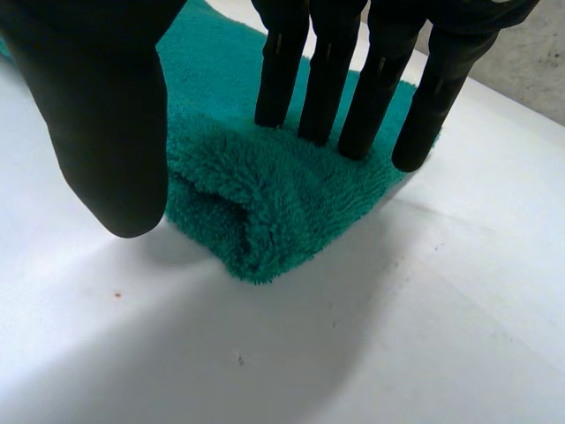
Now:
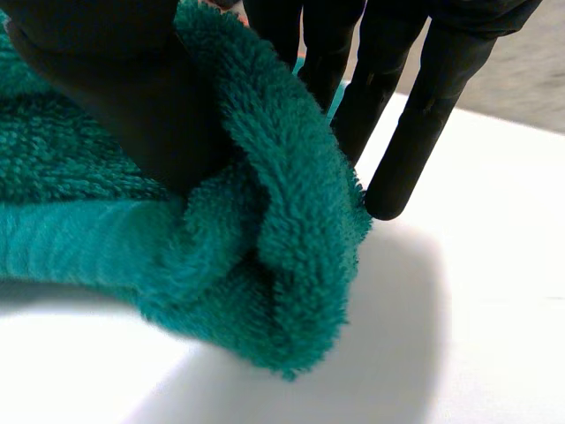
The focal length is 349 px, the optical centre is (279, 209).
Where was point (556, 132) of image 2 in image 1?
[538, 113]
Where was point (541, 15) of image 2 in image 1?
out of view
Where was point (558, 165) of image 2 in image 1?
[499, 133]
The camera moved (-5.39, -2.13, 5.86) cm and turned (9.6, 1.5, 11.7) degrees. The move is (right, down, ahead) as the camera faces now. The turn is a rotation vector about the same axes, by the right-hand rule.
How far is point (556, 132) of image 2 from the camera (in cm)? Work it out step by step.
Match in image 1: (538, 113)
Lens distortion: small
Without the rotation = (538, 113) rotated by (-9.6, -1.5, -11.7) degrees = (496, 128)
Shift in x = 496 - 556 = -60 px
Pixels from centre = 496 - 279 = 217 px
Depth = (focal length * move right - pixels from centre * move ahead) / shift = (349 * (-5.39) - 217 * 5.86) / (-60) = (-1881.11 - 1271.62) / (-60) = -3152.73 / (-60) = 52.5 cm
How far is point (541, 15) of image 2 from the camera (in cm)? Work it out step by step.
Match in image 1: out of view, so can't triangulate
Depth ~ 49.4 cm
